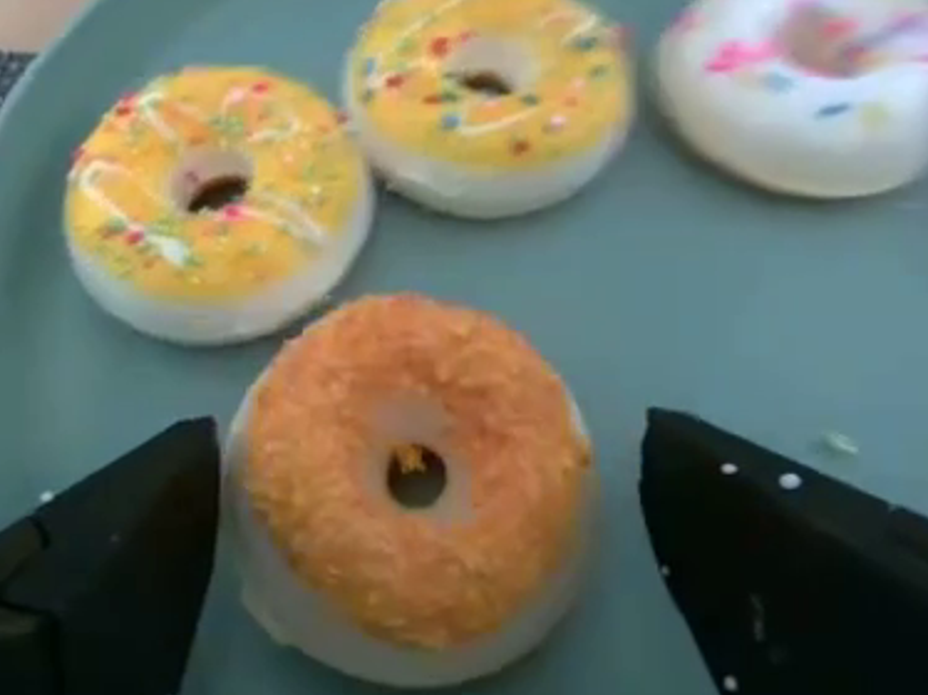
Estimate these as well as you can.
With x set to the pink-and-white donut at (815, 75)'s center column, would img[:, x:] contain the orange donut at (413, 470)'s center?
no
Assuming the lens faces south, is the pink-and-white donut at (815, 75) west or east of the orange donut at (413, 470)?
west
